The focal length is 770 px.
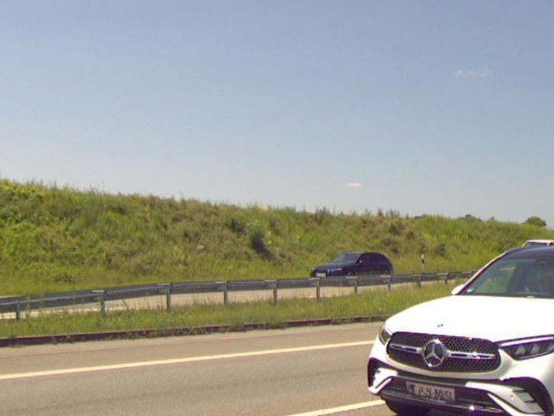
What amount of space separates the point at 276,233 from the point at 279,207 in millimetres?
3995

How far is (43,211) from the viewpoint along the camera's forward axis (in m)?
32.8

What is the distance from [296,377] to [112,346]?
13.5ft

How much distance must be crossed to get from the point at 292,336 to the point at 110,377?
5.84 meters

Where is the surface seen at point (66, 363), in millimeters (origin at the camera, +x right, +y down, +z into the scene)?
(-2915, 2073, 10386)

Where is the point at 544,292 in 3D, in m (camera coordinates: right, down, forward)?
(2.53, 0.78, 7.44)

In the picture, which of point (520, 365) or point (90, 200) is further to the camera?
point (90, 200)

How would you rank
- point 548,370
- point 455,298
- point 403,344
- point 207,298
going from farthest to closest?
point 207,298 > point 455,298 > point 403,344 > point 548,370

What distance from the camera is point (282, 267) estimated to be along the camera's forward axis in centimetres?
3950

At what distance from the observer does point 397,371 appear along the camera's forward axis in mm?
7273

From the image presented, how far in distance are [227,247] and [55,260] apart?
1060 cm

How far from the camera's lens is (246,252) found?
128ft

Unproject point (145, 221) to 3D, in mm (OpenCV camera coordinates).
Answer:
(-6361, 639, 36807)

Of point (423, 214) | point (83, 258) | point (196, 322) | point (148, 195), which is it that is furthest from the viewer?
point (423, 214)

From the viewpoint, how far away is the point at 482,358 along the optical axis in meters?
6.40

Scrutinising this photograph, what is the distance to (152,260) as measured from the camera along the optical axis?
33.5 meters

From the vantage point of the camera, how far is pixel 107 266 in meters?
31.5

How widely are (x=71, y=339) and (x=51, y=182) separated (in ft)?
79.6

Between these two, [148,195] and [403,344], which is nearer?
[403,344]

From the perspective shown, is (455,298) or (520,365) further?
(455,298)

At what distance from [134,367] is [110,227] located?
24.4m

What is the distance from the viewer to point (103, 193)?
37196 mm

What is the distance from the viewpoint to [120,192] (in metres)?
39.7
